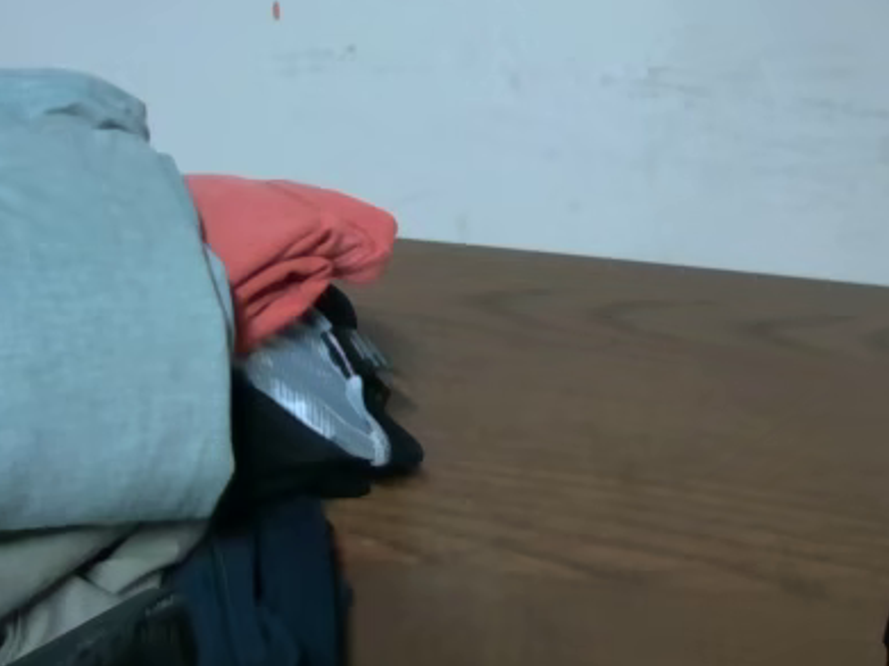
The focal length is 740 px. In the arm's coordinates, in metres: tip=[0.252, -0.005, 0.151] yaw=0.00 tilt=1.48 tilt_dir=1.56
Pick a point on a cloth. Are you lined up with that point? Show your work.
Cloth: at (21, 360)
Spot straight below the gripper: below the picture
Gap right in the picture ~ -0.142 m
Gap up in the picture ~ 0.113 m
Picture right, in the arm's axes = (cos(yaw), sin(yaw)) = (cos(0.00), sin(0.00)) = (1.000, 0.000)
Picture up, in the arm's axes = (-sin(yaw), cos(yaw)) = (0.000, 1.000)
Move = gap right * picture right + gap up * picture up = -0.142 * (1.000, 0.000) + 0.113 * (0.000, 1.000) = (-0.142, 0.113) m
New position = tip + move = (0.252, -0.005) + (-0.142, 0.113) = (0.110, 0.108) m
Distance to move = sqrt((-0.142)**2 + 0.113**2) = 0.181 m
Lined up (within 0.02 m)? 0.181 >= 0.02, so no
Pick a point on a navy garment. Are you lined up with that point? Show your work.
Navy garment: at (258, 580)
Spot straight below the gripper: below the picture
Gap right in the picture ~ -0.085 m
Gap up in the picture ~ 0.118 m
Picture right, in the arm's axes = (cos(yaw), sin(yaw)) = (cos(0.00), sin(0.00)) = (1.000, 0.000)
Picture up, in the arm's axes = (-sin(yaw), cos(yaw)) = (0.000, 1.000)
Move = gap right * picture right + gap up * picture up = -0.085 * (1.000, 0.000) + 0.118 * (0.000, 1.000) = (-0.085, 0.118) m
New position = tip + move = (0.252, -0.005) + (-0.085, 0.118) = (0.167, 0.113) m
Distance to move = sqrt((-0.085)**2 + 0.118**2) = 0.145 m
Lined up (within 0.02 m)? 0.145 >= 0.02, so no
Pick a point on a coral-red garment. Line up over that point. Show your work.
Coral-red garment: at (298, 237)
Spot straight below the gripper: below the picture
Gap right in the picture ~ -0.100 m
Gap up in the picture ~ 0.238 m
Picture right, in the arm's axes = (cos(yaw), sin(yaw)) = (cos(0.00), sin(0.00)) = (1.000, 0.000)
Picture up, in the arm's axes = (-sin(yaw), cos(yaw)) = (0.000, 1.000)
Move = gap right * picture right + gap up * picture up = -0.100 * (1.000, 0.000) + 0.238 * (0.000, 1.000) = (-0.100, 0.238) m
New position = tip + move = (0.252, -0.005) + (-0.100, 0.238) = (0.152, 0.233) m
Distance to move = sqrt((-0.100)**2 + 0.238**2) = 0.258 m
Lined up to begin with (within 0.02 m)? 0.258 >= 0.02, so no
